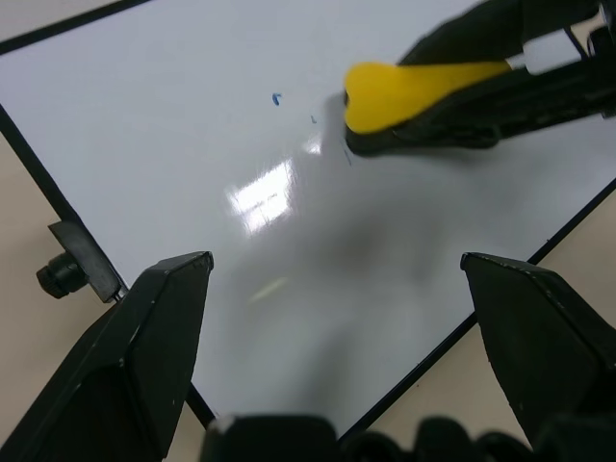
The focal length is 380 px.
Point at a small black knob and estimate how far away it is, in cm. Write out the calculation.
Pixel: (61, 278)
Opposite edges: (43, 288), (78, 265)
Span in pixels = √((78 − 43)² + (288 − 265)²) = 42 px
Physical span ≈ 1.3 cm
Depth = focal length × physical span ÷ span in pixels = 380 × 1.3 ÷ 42 = 11.8 cm
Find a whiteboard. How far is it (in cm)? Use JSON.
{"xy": [146, 110], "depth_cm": 14.8}
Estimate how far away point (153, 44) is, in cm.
15.5
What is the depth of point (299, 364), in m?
0.145
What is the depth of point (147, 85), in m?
0.150
